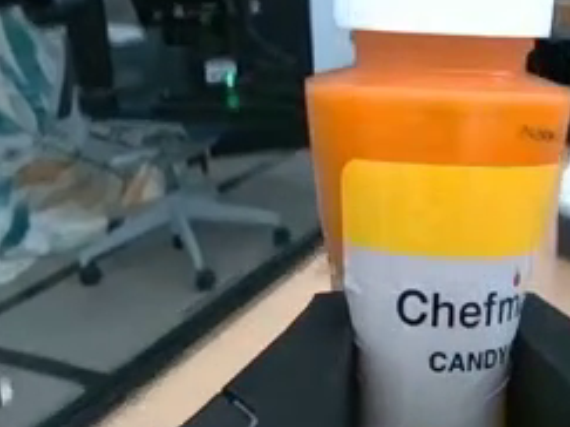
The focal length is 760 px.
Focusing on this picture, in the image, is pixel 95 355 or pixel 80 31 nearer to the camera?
pixel 80 31

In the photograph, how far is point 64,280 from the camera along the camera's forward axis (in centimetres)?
243.6

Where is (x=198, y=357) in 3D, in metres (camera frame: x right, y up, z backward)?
(-0.031, -0.052, -0.284)

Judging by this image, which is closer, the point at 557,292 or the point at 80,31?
the point at 557,292

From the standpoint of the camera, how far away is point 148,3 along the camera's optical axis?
62.6 centimetres

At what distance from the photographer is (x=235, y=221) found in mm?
2680

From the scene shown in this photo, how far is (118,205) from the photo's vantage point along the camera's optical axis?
278.6cm

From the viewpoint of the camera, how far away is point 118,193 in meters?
2.794

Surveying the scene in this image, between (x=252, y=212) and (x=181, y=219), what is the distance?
245 mm

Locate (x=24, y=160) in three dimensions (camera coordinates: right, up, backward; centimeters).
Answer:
(-84.2, 17.4, -260.5)

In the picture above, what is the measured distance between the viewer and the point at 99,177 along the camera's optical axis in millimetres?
2804

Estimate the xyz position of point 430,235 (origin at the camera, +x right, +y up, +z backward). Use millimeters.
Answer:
(16, -2, -85)

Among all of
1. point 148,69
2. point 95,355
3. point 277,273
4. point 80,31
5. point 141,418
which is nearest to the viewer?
point 141,418

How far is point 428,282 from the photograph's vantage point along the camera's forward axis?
0.285ft

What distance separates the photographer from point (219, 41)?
0.645 metres

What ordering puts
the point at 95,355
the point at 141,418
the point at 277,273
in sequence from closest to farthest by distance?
the point at 141,418 → the point at 277,273 → the point at 95,355

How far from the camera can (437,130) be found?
8.2 centimetres

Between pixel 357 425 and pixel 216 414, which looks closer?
pixel 216 414

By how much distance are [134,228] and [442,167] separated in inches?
99.63

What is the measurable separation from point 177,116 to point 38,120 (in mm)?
2104

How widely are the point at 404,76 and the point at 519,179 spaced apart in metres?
0.018

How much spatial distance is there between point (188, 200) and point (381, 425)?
2.565 metres
